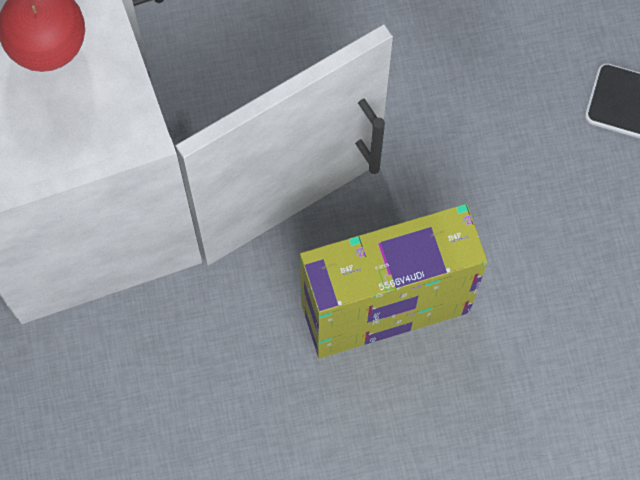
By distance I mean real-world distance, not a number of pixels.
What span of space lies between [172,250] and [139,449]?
20.5 cm

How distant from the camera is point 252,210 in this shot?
1.70 metres

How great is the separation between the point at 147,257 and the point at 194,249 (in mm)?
54

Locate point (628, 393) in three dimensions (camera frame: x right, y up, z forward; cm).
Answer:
(31.4, -15.6, 175.1)

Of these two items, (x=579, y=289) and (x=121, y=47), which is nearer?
(x=121, y=47)

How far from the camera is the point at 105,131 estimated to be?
4.803ft

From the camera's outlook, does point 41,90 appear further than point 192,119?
No

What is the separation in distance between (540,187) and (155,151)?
514 millimetres

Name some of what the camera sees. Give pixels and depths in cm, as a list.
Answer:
- box (391, 280): 157.9 cm

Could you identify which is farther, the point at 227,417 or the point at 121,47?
the point at 227,417

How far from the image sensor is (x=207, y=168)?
1.52 meters

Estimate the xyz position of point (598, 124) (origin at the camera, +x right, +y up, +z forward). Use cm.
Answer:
(29.6, 12.3, 182.6)

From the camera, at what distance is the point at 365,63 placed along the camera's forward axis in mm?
1511

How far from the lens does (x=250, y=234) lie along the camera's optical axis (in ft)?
5.82

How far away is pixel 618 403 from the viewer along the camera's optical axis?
5.735 feet

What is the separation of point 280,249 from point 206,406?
0.596ft

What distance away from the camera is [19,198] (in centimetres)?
144.6

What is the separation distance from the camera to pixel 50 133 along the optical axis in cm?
146.3
